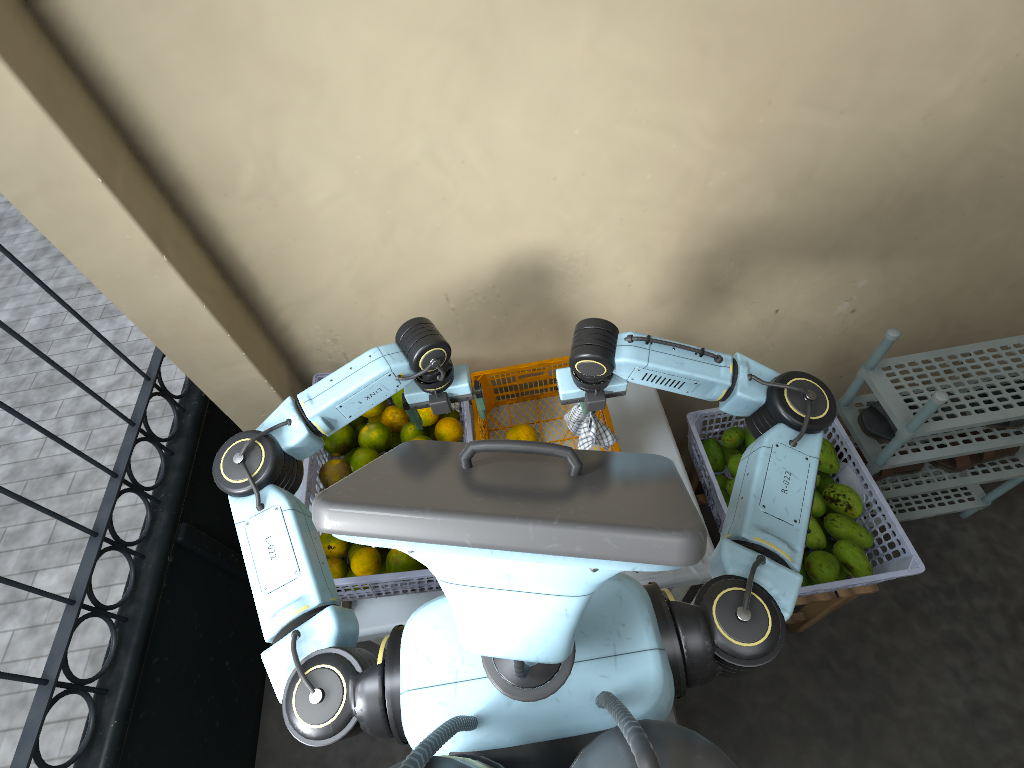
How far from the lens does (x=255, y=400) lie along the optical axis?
1.128 metres

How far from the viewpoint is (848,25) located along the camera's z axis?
0.785m

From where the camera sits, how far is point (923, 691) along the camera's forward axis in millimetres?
1502

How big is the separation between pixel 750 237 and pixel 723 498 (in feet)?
1.874

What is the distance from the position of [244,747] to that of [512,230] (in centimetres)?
163.6

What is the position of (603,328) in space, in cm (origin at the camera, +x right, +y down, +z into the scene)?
(13.3, -8.1, 77.6)

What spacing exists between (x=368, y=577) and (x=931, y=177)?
1.289 m

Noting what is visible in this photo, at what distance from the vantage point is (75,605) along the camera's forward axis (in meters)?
1.119

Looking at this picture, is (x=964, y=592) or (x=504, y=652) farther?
(x=964, y=592)

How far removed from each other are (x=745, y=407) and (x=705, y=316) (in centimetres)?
54.5

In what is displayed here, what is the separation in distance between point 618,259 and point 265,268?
2.238ft

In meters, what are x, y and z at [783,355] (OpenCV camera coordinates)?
(0.733, -0.077, 1.444)

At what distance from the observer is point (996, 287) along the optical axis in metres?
1.330

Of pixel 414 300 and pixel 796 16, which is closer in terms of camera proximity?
pixel 796 16

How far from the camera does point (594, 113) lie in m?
0.840

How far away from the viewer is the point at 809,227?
3.574ft

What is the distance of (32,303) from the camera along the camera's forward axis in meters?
2.966

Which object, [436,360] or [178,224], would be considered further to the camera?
[178,224]

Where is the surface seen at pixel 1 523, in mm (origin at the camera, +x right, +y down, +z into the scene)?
(-2059, 563, 2158)

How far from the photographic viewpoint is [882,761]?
1.424 meters

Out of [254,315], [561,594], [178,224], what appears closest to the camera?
[561,594]

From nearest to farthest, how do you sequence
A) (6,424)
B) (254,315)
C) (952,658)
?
(254,315) < (952,658) < (6,424)

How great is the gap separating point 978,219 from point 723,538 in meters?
1.024
